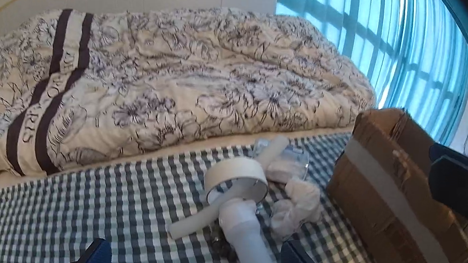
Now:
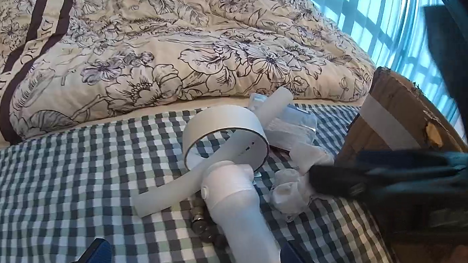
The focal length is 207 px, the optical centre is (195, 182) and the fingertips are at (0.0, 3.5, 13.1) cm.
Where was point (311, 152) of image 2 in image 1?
[302, 187]
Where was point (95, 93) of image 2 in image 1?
[127, 135]
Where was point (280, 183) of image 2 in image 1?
[277, 212]
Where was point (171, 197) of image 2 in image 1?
[196, 224]
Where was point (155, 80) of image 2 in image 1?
[178, 125]
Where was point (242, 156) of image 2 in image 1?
[248, 193]
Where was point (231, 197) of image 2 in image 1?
[240, 225]
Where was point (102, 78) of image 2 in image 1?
[132, 122]
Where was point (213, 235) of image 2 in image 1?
[227, 251]
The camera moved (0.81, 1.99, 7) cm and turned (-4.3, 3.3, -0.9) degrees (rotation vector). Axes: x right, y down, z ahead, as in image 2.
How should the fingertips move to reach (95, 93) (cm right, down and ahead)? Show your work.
Same point in image 1: (127, 135)
Lens distortion: too large to triangulate
Depth ≈ 24.5 cm
Right of the camera ≈ -13.9 cm
Down from the camera ≈ -12.5 cm
Offset = (right, down, depth) - fingertips = (-13.9, -12.5, 24.5) - (0.0, 3.5, 13.1) = (-13.9, -16.0, 11.4) cm
If I closed now, would that point be between the fingertips? no
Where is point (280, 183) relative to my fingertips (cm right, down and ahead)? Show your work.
Same point in image 1: (277, 212)
Lens distortion: small
Corrected for the turn = (277, 212) rotated by (4.3, -3.3, 0.9) degrees = (263, 197)
Disparity in x = 263 - 280 = -17 px
Pixels from centre = 263 - 195 = 68 px
Depth = (focal length · move right - pixels from centre · move ahead) / disparity = (207 · 0.81 - 68 · 7) / (-17) = (167.67 - 476) / (-17) = -308.33 / (-17) = 18.1 cm
Right of the camera ≈ 7.9 cm
Down from the camera ≈ 0.1 cm
Offset = (right, down, depth) - fingertips = (7.9, 0.1, 18.1) - (0.0, 3.5, 13.1) = (7.9, -3.4, 5.0) cm
If I closed now, would that point be between the fingertips? no
